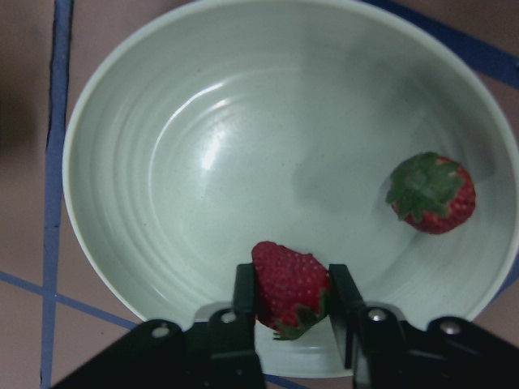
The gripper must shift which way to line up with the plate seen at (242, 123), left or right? left
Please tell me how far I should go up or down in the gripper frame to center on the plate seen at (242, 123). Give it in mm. 67 up
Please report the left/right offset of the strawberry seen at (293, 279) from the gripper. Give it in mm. 1 left
